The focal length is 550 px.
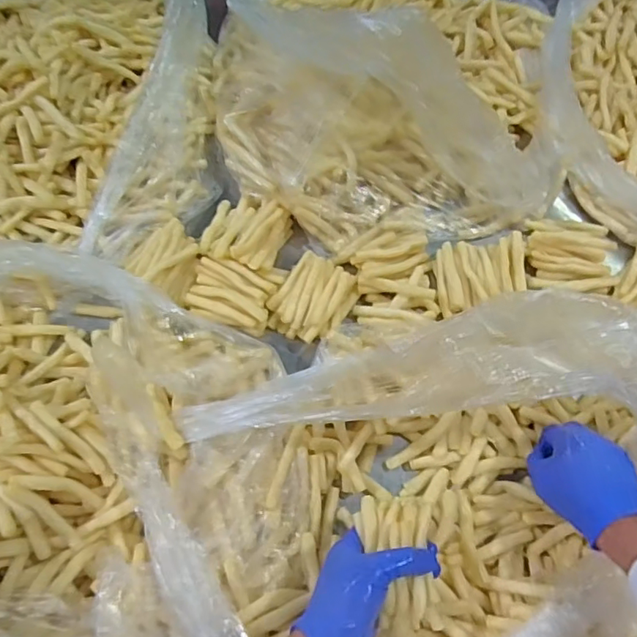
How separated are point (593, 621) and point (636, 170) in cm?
57.3

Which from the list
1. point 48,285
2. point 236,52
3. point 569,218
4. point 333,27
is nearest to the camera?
point 333,27

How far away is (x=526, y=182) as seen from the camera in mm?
728

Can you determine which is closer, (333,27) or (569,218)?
(333,27)

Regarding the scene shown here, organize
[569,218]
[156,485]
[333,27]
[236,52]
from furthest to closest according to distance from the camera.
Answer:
[236,52], [569,218], [333,27], [156,485]

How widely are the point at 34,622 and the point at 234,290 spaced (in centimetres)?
39.3

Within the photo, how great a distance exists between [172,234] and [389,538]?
0.454 m

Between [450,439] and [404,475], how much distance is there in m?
0.067

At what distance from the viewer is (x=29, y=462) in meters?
0.544

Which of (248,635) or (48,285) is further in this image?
(48,285)

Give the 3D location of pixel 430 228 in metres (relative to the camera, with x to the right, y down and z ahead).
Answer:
(0.149, -0.120, 0.733)

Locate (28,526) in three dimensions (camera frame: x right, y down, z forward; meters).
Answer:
(-0.281, 0.201, 0.534)

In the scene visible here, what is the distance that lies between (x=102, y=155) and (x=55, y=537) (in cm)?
49.5

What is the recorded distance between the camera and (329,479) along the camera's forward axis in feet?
2.004

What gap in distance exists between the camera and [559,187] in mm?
778

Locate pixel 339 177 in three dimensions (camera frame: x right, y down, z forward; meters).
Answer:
(0.028, -0.186, 0.726)

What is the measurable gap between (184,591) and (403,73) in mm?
570

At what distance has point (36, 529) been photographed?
1.774ft

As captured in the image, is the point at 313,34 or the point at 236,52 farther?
the point at 236,52

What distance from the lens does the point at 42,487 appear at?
54.1 centimetres

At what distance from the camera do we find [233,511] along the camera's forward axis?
571 mm

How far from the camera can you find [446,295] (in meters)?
0.707

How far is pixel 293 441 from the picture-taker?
59.8 centimetres
